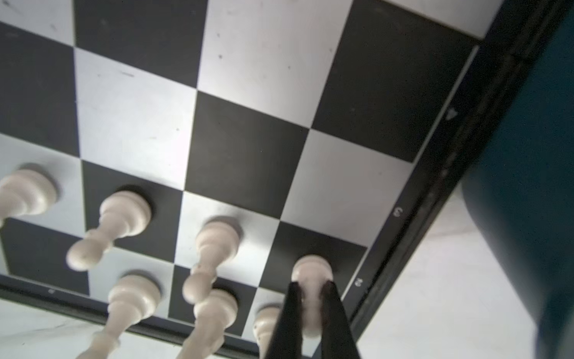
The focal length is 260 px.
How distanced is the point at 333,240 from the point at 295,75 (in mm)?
58

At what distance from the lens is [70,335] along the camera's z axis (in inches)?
7.53

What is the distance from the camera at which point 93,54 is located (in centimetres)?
7.6

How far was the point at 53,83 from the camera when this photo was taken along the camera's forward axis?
83 mm

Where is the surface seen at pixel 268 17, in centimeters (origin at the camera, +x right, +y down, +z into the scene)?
(-0.5, -4.0, 6.5)

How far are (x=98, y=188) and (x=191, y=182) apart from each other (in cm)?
3.5

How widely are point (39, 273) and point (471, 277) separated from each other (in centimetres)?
20.1

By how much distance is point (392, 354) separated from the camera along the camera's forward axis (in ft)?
0.535

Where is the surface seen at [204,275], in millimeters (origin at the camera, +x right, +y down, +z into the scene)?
(-26, 28, 88)

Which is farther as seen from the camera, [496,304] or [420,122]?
[496,304]

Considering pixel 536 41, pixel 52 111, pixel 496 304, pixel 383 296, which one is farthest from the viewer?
pixel 496 304

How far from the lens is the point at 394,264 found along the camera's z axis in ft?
0.329

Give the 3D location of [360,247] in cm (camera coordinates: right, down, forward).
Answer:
(2.8, 2.4, 10.0)

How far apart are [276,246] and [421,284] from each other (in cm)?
8.3

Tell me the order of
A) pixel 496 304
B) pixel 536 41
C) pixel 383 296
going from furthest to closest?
pixel 496 304 → pixel 383 296 → pixel 536 41

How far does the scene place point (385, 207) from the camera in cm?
9.0

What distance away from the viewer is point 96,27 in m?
0.073

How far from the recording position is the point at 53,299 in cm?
13.6

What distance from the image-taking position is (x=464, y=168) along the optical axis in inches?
3.03

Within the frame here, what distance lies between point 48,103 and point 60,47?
0.019m

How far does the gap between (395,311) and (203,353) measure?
0.323 feet

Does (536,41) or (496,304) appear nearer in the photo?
(536,41)

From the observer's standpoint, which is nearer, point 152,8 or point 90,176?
point 152,8
